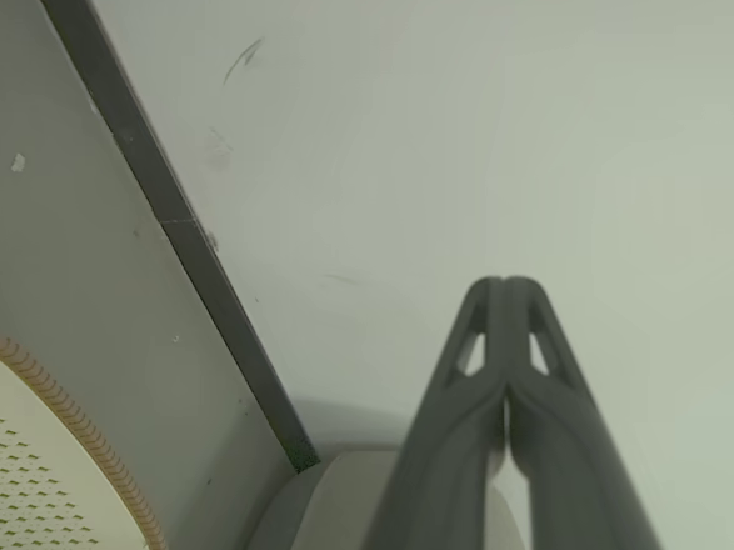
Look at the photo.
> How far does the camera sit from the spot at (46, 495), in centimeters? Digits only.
49.6
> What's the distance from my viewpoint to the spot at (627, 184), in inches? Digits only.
21.3
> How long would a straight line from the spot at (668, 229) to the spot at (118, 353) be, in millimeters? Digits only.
560
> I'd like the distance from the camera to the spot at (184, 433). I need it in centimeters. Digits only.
77.2
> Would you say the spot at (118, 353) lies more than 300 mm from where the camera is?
Yes.
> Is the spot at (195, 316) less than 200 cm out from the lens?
Yes.
